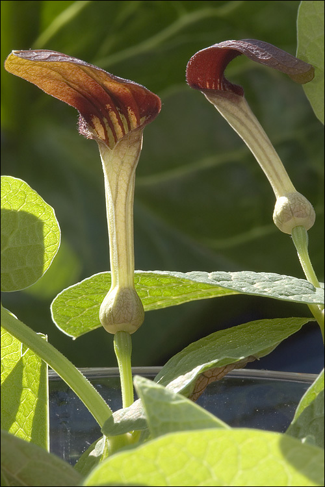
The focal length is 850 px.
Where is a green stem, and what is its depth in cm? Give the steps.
Position in the image: (125, 365)
Opposite edges: (121, 331), (128, 406)
Size in the image = sqrt((128 - 121)^2 + (406 - 331)^2) = 75 px
True size: about 1.1 cm
Distance from the camera = focal length * true size / size in the image = 850 * 1.1 / 75 = 12.5 cm
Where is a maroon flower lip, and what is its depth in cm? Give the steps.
Position in the image: (88, 93)
Opposite edges: (10, 54), (149, 122)
Size in the image = sqrt((149 - 10)^2 + (122 - 54)^2) = 155 px
True size: about 2.4 cm
Distance from the camera = focal length * true size / size in the image = 850 * 2.4 / 155 = 13.2 cm
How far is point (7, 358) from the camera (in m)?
0.14
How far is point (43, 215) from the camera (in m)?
0.13
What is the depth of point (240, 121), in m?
0.14
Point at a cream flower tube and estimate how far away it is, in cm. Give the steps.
Position in the image: (117, 154)
Opposite edges: (78, 59), (139, 326)
Size in the image = sqrt((139 - 78)^2 + (326 - 59)^2) = 274 px
True size: about 4.3 cm
Distance from the camera = focal length * true size / size in the image = 850 * 4.3 / 274 = 13.3 cm
